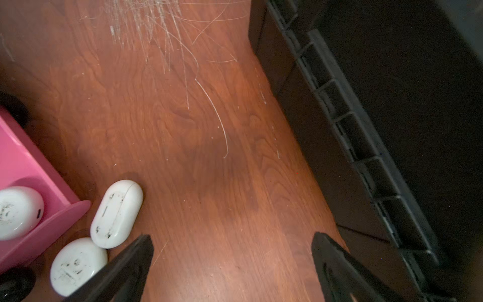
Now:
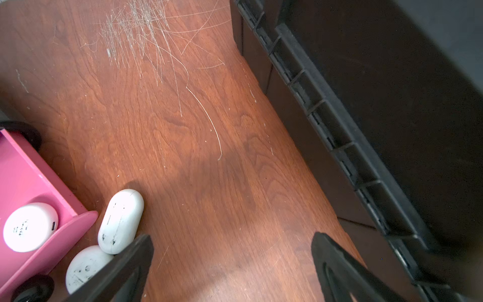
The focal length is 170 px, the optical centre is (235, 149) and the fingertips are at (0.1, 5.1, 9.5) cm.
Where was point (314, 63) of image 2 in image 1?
[344, 73]
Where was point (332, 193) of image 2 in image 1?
[335, 201]
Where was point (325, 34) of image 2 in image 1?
[365, 47]
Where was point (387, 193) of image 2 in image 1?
[405, 209]
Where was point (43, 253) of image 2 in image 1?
[27, 243]
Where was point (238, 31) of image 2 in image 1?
[257, 29]
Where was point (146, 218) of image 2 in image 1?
[144, 212]
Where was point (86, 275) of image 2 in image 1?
[75, 270]
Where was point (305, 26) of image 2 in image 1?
[343, 35]
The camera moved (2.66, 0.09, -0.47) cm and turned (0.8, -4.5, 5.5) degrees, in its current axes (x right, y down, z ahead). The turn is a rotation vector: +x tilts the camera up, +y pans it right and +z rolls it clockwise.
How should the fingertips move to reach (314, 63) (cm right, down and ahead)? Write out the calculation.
Match in image 1: (344, 73)
Lens distortion: small
Corrected for the turn = (344, 73) rotated by (-0.8, 4.5, -5.5) degrees = (355, 61)
Parallax in x = 355 − 314 = 41 px
Pixels from centre = 355 − 235 = 120 px
Depth = (focal length × move right − pixels from centre × move ahead) ÷ parallax = (170 × 2.66 − 120 × (-0.47)) ÷ 41 = (452.2 − (-56.4)) ÷ 41 = 508.6 ÷ 41 = 12.4 cm
Right of the camera ≈ 5.8 cm
Down from the camera ≈ -5.9 cm
Offset = (right, down, depth) − fingertips = (5.8, -5.9, 12.4) − (0.1, 5.1, 9.5) = (5.7, -11.0, 2.9) cm
Between the fingers? no
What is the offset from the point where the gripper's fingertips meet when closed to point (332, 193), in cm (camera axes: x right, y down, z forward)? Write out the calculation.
Match in image 1: (335, 201)
Lens distortion: small
Corrected for the turn = (335, 201) rotated by (-0.8, 4.5, -5.5) degrees = (359, 195)
Parallax in x = 359 − 332 = 27 px
Pixels from centre = 359 − 235 = 124 px
Depth = (focal length × move right − pixels from centre × move ahead) ÷ parallax = (170 × 2.66 − 124 × (-0.47)) ÷ 27 = (452.2 − (-58.28)) ÷ 27 = 510.48 ÷ 27 = 18.9 cm
Right of the camera ≈ 10.9 cm
Down from the camera ≈ 4.6 cm
Offset = (right, down, depth) − fingertips = (10.9, 4.6, 18.9) − (0.1, 5.1, 9.5) = (10.8, -0.5, 9.4) cm
Between the fingers? no
